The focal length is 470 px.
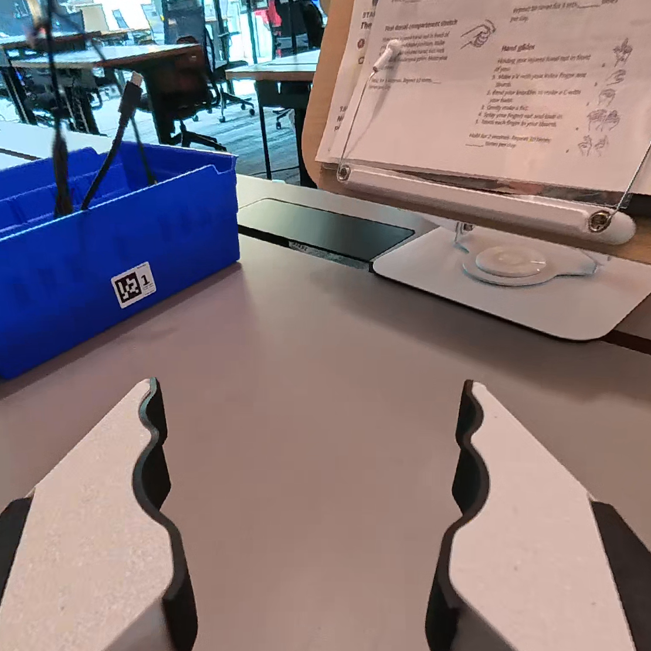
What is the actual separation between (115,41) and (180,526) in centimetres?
635.2

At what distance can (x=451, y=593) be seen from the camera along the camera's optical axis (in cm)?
6.4

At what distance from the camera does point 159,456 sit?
98mm

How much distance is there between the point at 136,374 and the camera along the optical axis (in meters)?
0.369

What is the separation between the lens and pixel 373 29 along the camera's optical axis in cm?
41.5

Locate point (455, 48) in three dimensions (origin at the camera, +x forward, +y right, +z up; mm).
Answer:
(370, 87, 179)

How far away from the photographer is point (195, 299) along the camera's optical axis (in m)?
0.472

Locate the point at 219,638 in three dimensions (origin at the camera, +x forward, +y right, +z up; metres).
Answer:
(0.185, -0.048, -0.141)

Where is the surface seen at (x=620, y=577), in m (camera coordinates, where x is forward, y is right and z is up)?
(0.067, 0.045, -0.039)

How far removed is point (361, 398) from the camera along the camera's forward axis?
0.327m

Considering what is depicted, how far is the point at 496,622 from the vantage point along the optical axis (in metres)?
0.059

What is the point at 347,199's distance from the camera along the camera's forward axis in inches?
27.53

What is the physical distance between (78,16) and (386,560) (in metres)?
5.422

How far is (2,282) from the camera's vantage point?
0.344 meters
